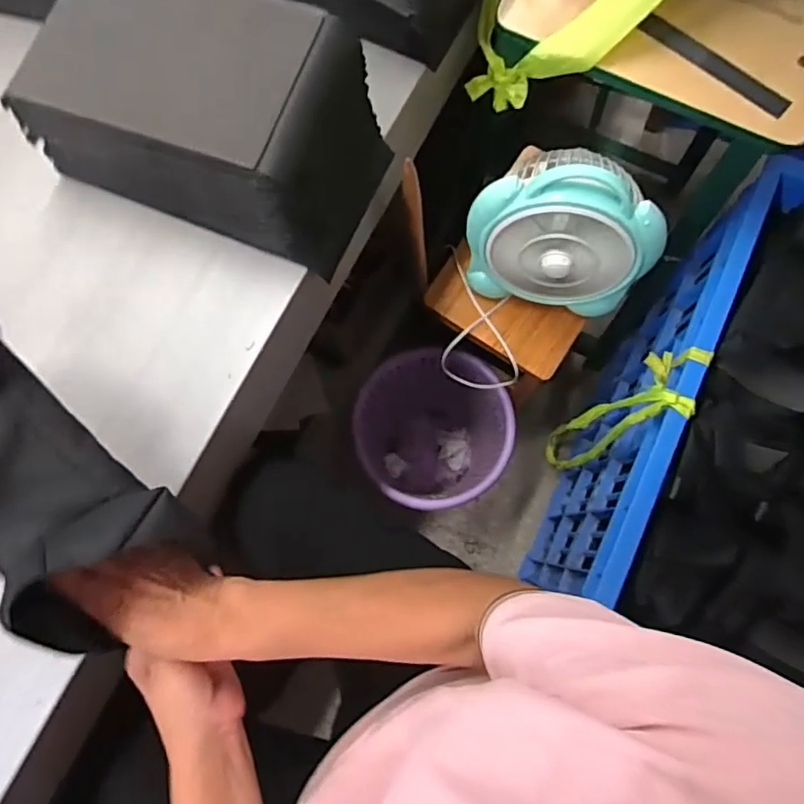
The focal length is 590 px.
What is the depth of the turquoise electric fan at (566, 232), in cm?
78.6
